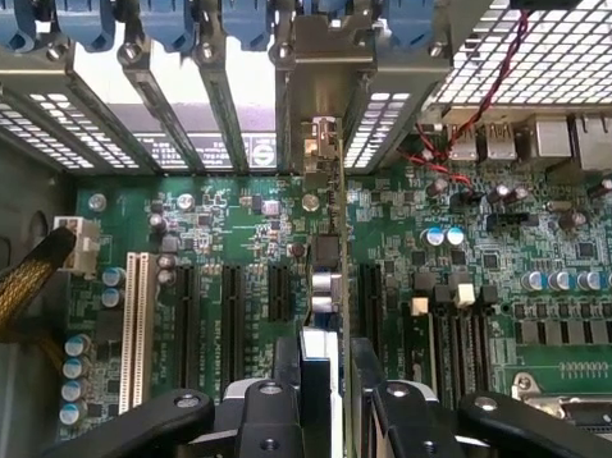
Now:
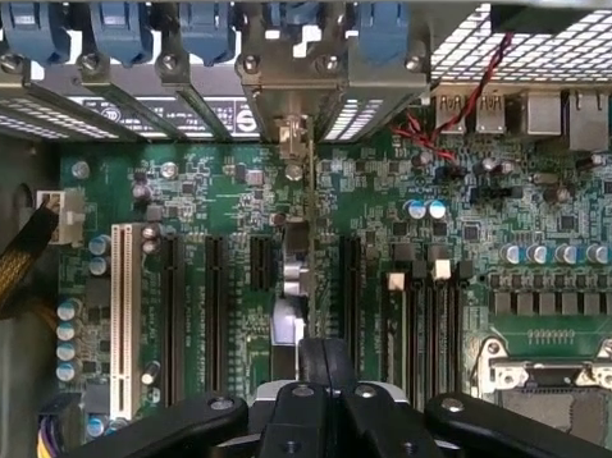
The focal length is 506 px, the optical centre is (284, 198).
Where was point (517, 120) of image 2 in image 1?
[527, 149]
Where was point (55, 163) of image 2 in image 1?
[72, 195]
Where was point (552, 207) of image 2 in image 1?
[569, 234]
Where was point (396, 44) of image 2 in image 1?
[422, 26]
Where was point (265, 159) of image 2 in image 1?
[282, 190]
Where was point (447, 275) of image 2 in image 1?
[471, 300]
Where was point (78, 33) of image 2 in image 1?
[122, 25]
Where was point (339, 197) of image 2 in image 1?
[356, 227]
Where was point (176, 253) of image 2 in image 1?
[191, 283]
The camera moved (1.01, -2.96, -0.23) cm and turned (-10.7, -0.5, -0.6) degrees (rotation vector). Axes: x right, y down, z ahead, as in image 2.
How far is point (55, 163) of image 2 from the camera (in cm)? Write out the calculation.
Match in image 1: (72, 195)
Lens distortion: small
Corrected for the turn = (72, 195) rotated by (10.7, 0.5, 0.6) degrees = (74, 97)
Disparity in y = 97 - 163 = -66 px
Pixels from centre = 97 - 198 = -101 px
Depth = (focal length * move down - pixels from centre * move ahead) / disparity = (506 * (-2.96) - (-101) * (-0.23)) / (-66) = (-1497.76 - 23.23) / (-66) = -1520.99 / (-66) = 23.0 cm
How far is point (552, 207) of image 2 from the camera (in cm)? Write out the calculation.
Match in image 1: (569, 234)
Lens distortion: small
Corrected for the turn = (569, 234) rotated by (10.7, 0.5, 0.6) degrees = (576, 142)
Disparity in y = 142 - 207 = -65 px
Pixels from centre = 142 - 198 = -56 px
Depth = (focal length * move down - pixels from centre * move ahead) / disparity = (506 * (-2.96) - (-56) * (-0.23)) / (-65) = (-1497.76 - 12.88) / (-65) = -1510.64 / (-65) = 23.2 cm
